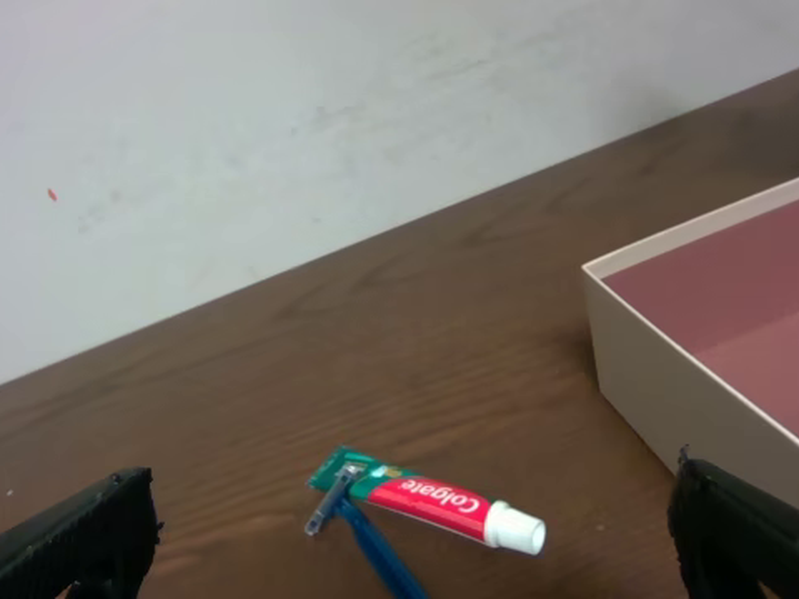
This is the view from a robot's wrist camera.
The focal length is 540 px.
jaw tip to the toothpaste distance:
210 mm
